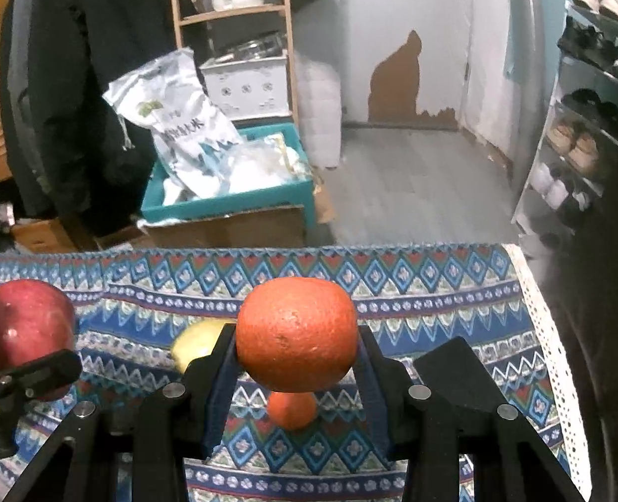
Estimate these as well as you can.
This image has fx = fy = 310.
(1) I want to know how far the spot at pixel x=315, y=275 is from the camera. Report lengths in cm. Use a full sentence.
Solution: The distance from the camera to the spot at pixel x=315, y=275 is 38.8 cm.
(2) How much distance separates the camera from the spot at pixel x=433, y=184? Report lengths in cm. Use a full sentence.
Solution: The z-distance from the camera to the spot at pixel x=433, y=184 is 123.1 cm.
(3) Which is nearer in depth, the spot at pixel x=59, y=183 or the spot at pixel x=503, y=301? Use a full sentence.
Solution: Between the spot at pixel x=59, y=183 and the spot at pixel x=503, y=301, the one closer to the camera is the spot at pixel x=503, y=301.
(4) Would you say the spot at pixel x=457, y=160 lies more than 300 cm from where the camera is? Return a boolean.
Solution: False
(5) Estimate the camera's range to the spot at pixel x=533, y=338. Report lengths in cm. Use a full sentence.
Solution: In camera coordinates, the spot at pixel x=533, y=338 has a depth of 29.5 cm.
(6) From where this photo was taken, how far away is the spot at pixel x=493, y=299? Report lengths in cm. Use a full sentence.
Solution: From where the picture was taken, the spot at pixel x=493, y=299 is about 35.1 cm away.
(7) Distance from the spot at pixel x=433, y=184 to the spot at pixel x=315, y=275? Report lengths in cm. Use a full sentence.
Solution: The spot at pixel x=315, y=275 and the spot at pixel x=433, y=184 sit about 104.5 cm from each other.
(8) Now find how far the spot at pixel x=457, y=160 is from the spot at pixel x=503, y=301. Report lengths in cm. Use a full sentence.
Solution: The 3D distance between the spot at pixel x=503, y=301 and the spot at pixel x=457, y=160 comes to 126.5 cm.
